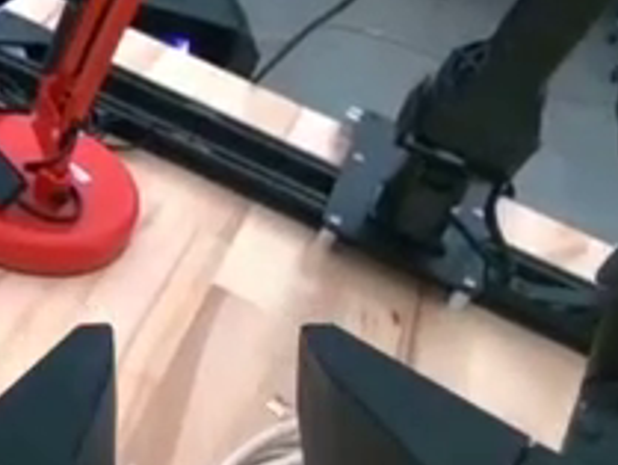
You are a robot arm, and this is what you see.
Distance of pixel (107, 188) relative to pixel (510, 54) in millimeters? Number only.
276

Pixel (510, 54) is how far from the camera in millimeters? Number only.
636

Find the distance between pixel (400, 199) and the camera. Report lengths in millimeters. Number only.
743

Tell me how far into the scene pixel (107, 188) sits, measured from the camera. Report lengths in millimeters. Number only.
651

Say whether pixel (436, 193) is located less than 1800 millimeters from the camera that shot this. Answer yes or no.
Yes

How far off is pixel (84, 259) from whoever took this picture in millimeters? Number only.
603

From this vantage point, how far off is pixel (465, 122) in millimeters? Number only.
681

